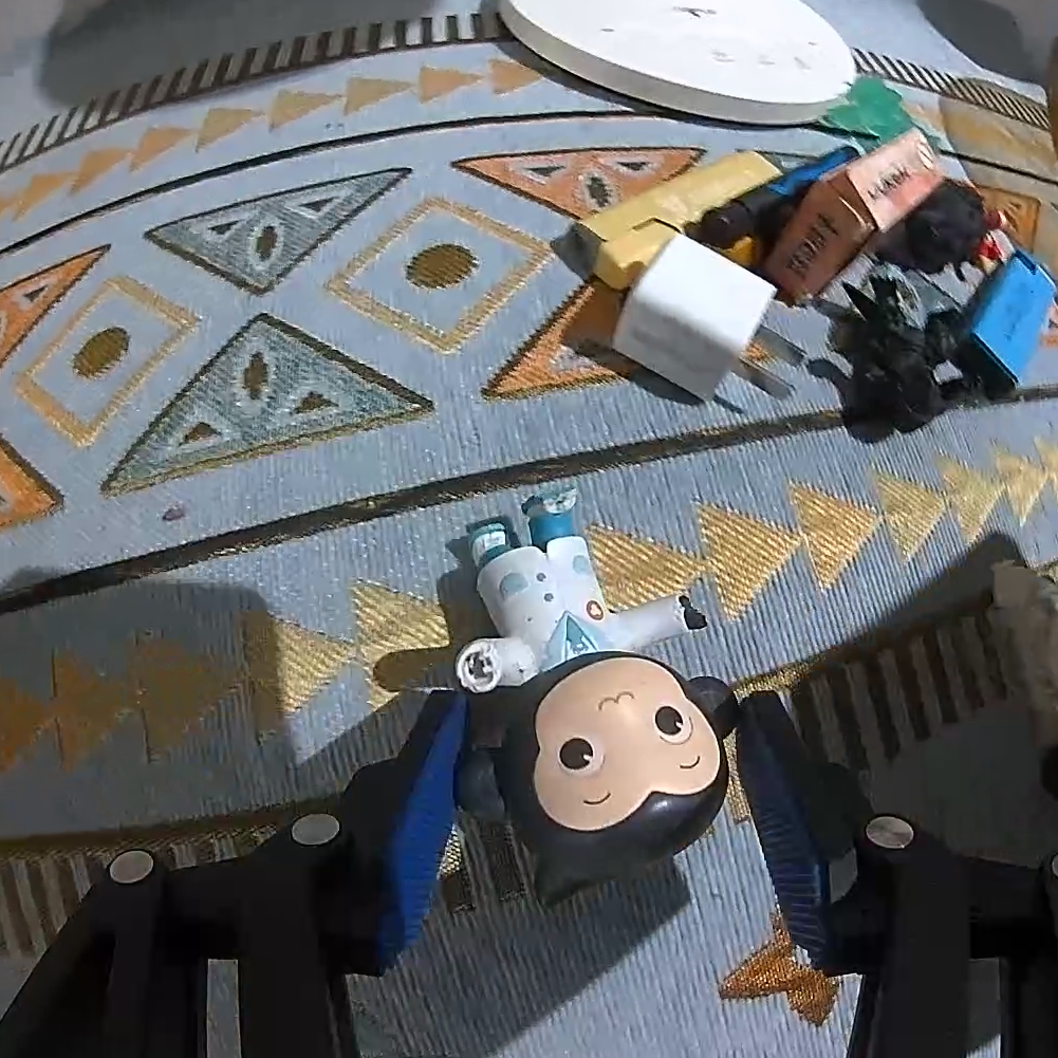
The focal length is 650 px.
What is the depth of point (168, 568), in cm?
12.5
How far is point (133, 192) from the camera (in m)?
0.153
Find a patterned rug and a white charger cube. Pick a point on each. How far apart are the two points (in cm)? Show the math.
Patterned rug: at (191, 365), depth ≈ 14.0 cm
White charger cube: at (697, 308), depth ≈ 13.9 cm
Offset across the image ≈ 12.8 cm
Depth offset = 14.0 − 13.9 = 0.1 cm
Total distance = √(offset across the image² + depth offset²) = √(12.8² + 0.1²) = 12.8 cm
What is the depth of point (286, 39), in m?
0.186
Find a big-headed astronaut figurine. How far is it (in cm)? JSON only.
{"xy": [608, 765], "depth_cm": 9.6}
